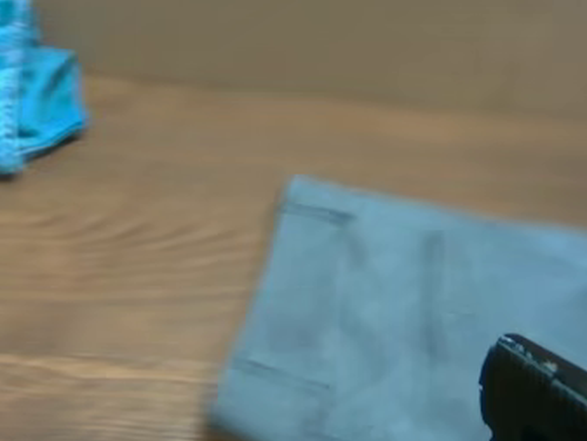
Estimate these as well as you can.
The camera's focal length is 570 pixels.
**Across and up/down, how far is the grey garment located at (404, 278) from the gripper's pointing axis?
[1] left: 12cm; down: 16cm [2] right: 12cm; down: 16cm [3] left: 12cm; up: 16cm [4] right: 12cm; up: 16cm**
[2] right: 12cm; down: 16cm

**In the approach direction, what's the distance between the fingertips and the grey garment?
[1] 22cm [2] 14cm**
[1] 22cm

